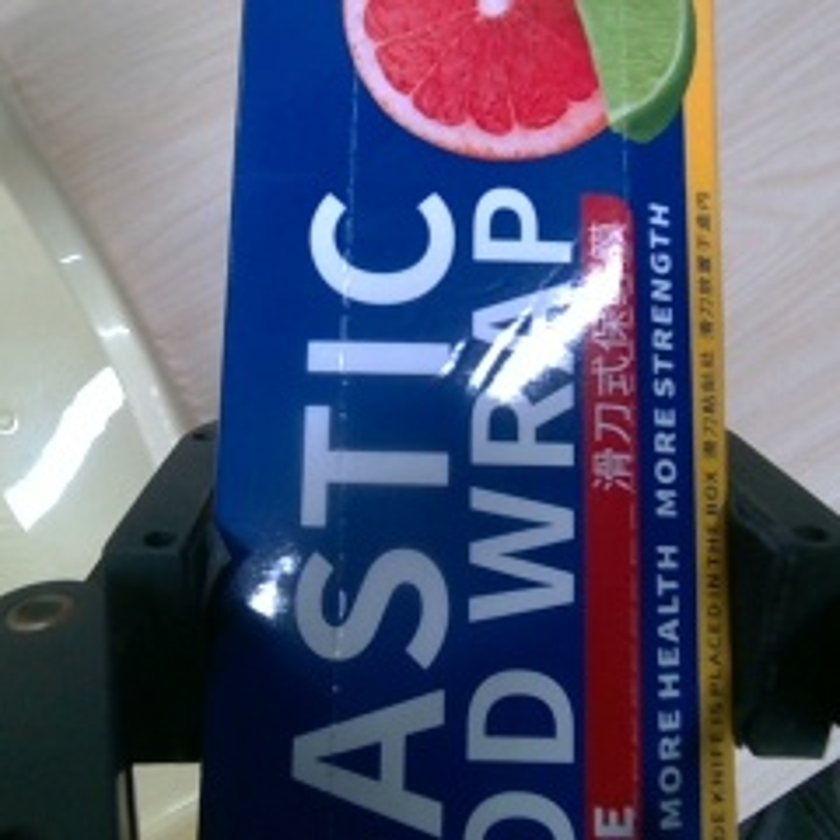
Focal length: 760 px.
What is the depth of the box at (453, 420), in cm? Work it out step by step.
Real size ≈ 5.3 cm
Endpoints: (225, 420), (719, 420)
Apparent size = 719 - 225 = 494 px
Depth = focal length · real size / apparent size = 760 · 5.3 / 494 = 8.2 cm
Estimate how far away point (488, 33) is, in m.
0.086
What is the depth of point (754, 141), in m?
0.353
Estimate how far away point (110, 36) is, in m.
0.319
